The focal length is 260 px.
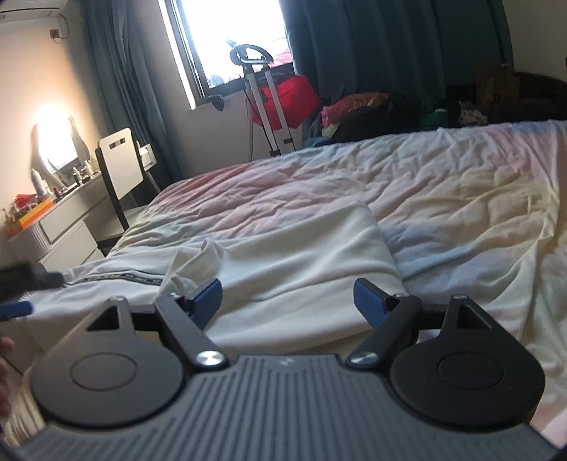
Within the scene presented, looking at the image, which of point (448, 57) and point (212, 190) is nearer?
point (212, 190)

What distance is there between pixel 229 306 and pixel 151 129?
1890 millimetres

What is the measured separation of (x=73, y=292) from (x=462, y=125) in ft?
4.927

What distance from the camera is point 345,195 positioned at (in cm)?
49.3

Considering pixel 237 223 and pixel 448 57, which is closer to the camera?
pixel 237 223

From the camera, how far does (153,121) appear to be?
1670mm

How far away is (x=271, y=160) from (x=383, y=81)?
3.703 ft

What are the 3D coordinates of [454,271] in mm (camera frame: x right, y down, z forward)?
(193, 58, 261)

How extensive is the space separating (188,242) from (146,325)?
1.399 ft

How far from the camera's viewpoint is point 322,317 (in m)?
0.226

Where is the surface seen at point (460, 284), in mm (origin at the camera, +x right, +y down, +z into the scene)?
(188, 68, 239)

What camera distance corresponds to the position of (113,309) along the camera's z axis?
0.239ft

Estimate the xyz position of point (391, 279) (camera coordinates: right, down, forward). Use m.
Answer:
(0.099, 0.056, 0.239)

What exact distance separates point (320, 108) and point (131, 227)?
1154mm

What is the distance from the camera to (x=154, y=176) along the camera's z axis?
1.809 meters

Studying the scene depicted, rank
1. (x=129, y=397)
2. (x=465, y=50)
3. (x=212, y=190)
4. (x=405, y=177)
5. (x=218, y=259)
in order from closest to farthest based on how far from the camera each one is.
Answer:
(x=129, y=397), (x=218, y=259), (x=405, y=177), (x=212, y=190), (x=465, y=50)

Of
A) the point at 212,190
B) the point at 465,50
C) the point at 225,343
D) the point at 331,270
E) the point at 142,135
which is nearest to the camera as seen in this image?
the point at 225,343

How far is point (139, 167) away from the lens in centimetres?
143.8

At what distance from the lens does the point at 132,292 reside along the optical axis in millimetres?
312

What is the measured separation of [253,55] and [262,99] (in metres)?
0.313

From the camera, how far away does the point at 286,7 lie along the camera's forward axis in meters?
1.196

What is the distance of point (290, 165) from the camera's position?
2.182 ft

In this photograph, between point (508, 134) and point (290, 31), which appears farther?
point (290, 31)
